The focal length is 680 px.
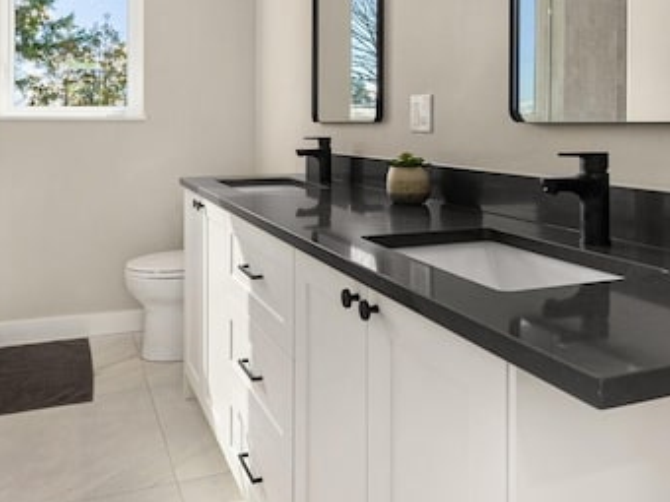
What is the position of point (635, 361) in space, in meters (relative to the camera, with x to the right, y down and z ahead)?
(0.29, 0.10, 0.68)

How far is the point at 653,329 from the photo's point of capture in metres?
0.79

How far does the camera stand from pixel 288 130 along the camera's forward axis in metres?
3.21

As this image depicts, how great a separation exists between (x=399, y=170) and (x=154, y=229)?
6.73ft

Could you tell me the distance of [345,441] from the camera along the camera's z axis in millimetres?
1234

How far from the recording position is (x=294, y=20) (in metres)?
3.07

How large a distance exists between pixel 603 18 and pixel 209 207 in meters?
1.31

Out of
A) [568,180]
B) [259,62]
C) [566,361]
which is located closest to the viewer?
[566,361]

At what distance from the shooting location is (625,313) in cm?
85

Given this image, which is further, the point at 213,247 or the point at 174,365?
the point at 174,365

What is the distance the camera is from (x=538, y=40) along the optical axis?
1580 millimetres

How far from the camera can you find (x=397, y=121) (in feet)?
7.42

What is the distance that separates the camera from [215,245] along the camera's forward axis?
7.04ft

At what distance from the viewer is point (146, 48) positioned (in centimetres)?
341

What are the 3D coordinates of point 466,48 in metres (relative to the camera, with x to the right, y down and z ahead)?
(0.36, -0.57, 1.86)

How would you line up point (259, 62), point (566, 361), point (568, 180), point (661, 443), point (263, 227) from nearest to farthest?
point (566, 361) → point (661, 443) → point (568, 180) → point (263, 227) → point (259, 62)

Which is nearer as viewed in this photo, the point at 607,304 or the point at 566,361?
the point at 566,361

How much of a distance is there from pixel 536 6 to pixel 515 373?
3.62ft

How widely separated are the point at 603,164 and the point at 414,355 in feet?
1.91

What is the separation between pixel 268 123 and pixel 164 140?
22.4 inches

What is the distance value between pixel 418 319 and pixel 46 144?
9.43 ft

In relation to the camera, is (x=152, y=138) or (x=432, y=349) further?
(x=152, y=138)

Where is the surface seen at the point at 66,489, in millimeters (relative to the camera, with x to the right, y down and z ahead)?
(-818, 716, 2084)
